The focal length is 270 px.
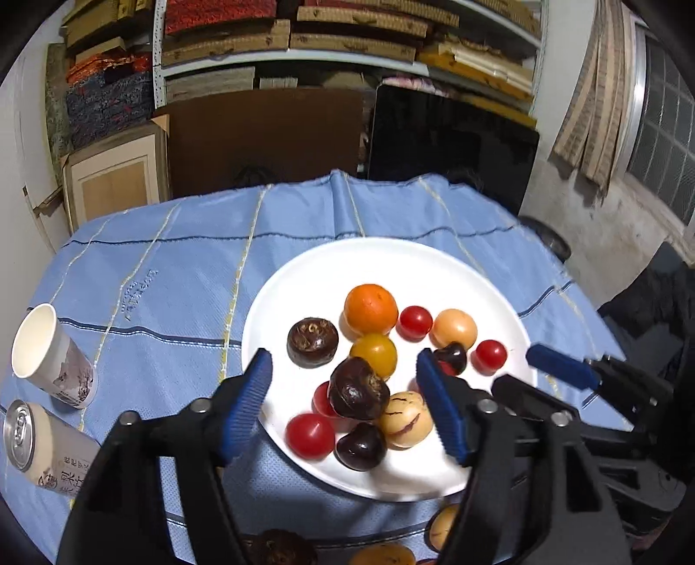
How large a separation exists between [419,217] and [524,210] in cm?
147.6

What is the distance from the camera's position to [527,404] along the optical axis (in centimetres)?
9.8

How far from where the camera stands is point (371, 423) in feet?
0.530

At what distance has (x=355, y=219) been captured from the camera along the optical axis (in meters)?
0.372

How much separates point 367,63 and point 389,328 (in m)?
1.146

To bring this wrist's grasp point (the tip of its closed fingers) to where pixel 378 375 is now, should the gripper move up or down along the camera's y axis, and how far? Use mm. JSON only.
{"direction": "down", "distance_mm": 24}

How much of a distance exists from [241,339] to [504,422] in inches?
8.52

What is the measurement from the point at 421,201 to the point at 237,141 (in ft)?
2.855

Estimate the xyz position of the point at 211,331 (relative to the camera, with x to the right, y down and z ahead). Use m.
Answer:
(-0.124, 0.042, 0.229)

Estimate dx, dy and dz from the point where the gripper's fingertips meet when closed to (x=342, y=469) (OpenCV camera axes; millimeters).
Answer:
(0, 80, 9)

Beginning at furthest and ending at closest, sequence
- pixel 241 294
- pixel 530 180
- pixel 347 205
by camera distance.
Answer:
1. pixel 530 180
2. pixel 347 205
3. pixel 241 294

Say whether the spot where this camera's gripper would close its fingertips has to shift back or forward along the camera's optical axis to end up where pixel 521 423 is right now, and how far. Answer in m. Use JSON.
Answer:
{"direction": "back", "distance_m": 0.065}

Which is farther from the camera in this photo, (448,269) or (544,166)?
(544,166)

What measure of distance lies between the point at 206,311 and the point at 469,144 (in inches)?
50.16

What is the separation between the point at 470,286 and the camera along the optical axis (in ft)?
0.891

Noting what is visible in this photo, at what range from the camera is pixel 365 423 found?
157mm

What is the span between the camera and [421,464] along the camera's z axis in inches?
6.12

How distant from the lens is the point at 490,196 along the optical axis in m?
1.235

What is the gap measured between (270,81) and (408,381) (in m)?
1.174

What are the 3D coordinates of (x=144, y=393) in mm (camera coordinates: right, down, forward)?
(-173, 93, 171)

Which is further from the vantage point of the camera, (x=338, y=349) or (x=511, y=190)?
(x=511, y=190)

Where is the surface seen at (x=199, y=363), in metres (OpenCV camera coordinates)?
(-0.127, 0.067, 0.203)

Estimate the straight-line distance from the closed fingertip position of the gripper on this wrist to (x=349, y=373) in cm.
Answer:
2.8

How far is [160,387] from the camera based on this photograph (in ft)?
0.585

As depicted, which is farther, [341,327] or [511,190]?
[511,190]

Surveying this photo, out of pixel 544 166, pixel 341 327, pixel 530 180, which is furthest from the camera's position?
pixel 530 180

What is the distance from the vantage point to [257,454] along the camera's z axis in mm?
158
